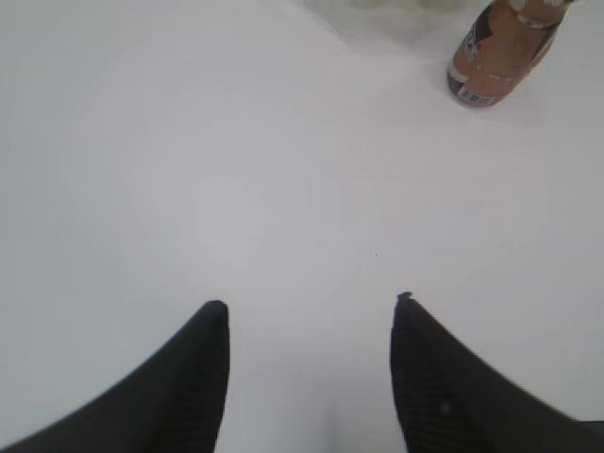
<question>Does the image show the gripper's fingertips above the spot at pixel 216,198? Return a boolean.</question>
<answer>false</answer>
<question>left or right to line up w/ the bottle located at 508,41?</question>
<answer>right</answer>
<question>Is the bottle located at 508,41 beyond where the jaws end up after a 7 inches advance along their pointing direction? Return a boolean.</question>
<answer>true</answer>
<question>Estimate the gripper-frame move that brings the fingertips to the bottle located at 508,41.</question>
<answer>right 5.5 inches; up 2.6 inches; forward 9.6 inches</answer>
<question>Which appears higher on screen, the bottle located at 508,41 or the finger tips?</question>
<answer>the bottle located at 508,41</answer>
